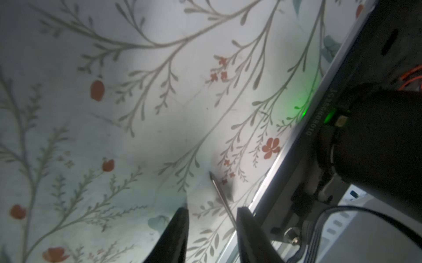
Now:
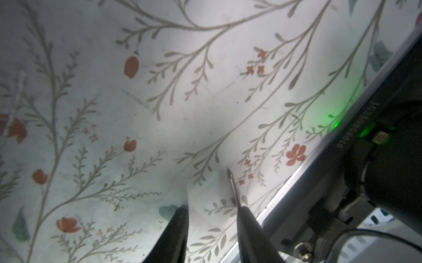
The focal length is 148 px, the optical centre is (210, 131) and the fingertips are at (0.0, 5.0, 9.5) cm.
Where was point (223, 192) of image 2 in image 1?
[208, 194]
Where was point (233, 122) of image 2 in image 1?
[206, 127]
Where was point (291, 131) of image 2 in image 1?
[263, 126]
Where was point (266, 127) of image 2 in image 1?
[238, 127]
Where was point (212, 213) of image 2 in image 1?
[201, 216]
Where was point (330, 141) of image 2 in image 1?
[300, 130]
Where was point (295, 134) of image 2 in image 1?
[266, 129]
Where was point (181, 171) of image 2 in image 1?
[164, 182]
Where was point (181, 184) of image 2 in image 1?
[166, 194]
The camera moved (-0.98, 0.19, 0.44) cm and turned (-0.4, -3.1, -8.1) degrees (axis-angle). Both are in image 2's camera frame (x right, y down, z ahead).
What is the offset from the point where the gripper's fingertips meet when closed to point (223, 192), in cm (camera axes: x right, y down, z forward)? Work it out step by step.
Match in image 1: (208, 194)
Lens distortion: small
Without the rotation = (208, 194) rotated by (0.4, 3.1, 8.1) degrees = (207, 192)
Parallax in x = 207 - 223 = -16 px
Pixels from centre = 207 - 210 = -3 px
Depth = (focal length × move right - pixels from centre × move ahead) / parallax = (148 × (-0.98) - (-3) × 0.44) / (-16) = (-145.04 - (-1.32)) / (-16) = -143.72 / (-16) = 9.0 cm
Right of the camera ≈ 0.8 cm
Down from the camera ≈ 3.5 cm
From the fingertips = (right, down, depth) - fingertips = (0.8, 3.5, 9.0) - (0.0, 5.0, 9.5) = (0.8, -1.5, -0.5) cm
Would closing now pinch that exact spot? maybe
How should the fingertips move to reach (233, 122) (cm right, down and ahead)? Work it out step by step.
Match in image 1: (206, 127)
Lens distortion: small
Without the rotation = (206, 127) rotated by (0.4, 3.1, 8.1) degrees = (215, 126)
Parallax in x = 215 - 233 = -18 px
Pixels from centre = 215 - 210 = 5 px
Depth = (focal length × move right - pixels from centre × move ahead) / parallax = (148 × (-0.98) - 5 × 0.44) / (-18) = (-145.04 - 2.2) / (-18) = -147.24 / (-18) = 8.2 cm
Right of the camera = (x - centre x) × depth / focal length = (233 - 210) × 8.2 / 148 = 1.3 cm
Down from the camera = (y - centre y) × depth / focal length = (122 - 131) × 8.2 / 148 = -0.5 cm
From the fingertips = (right, down, depth) - fingertips = (1.3, -0.5, 8.2) - (0.0, 5.0, 9.5) = (1.3, -5.5, -1.3) cm
Would closing now pinch that exact spot? no
